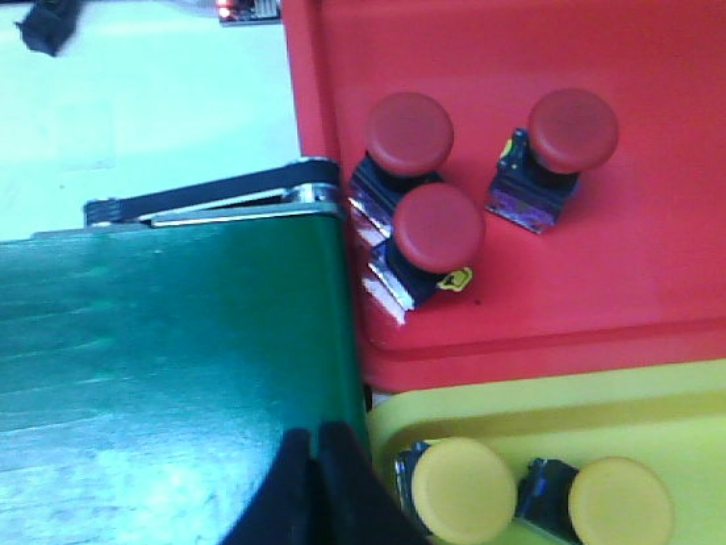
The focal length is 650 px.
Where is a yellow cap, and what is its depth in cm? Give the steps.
Pixel: (463, 483)
Endpoints: (464, 439), (464, 544)
Size in the image = 544 − 439 = 105 px
True size ≈ 3.7 cm
Distance from the camera = focal length × true size ÷ size in the image = 650 × 3.7 ÷ 105 = 22.9 cm
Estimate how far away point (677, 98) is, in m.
0.372
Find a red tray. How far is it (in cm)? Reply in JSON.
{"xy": [629, 283], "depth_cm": 34.1}
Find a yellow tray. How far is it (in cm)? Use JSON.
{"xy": [667, 415], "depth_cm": 31.7}
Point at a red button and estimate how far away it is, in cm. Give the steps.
Pixel: (574, 128)
Endpoints: (528, 130), (617, 130)
Size in the image = 617 − 528 = 89 px
True size ≈ 3.7 cm
Distance from the camera = focal length × true size ÷ size in the image = 650 × 3.7 ÷ 89 = 27.0 cm
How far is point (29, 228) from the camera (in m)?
0.345
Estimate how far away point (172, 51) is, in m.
0.376
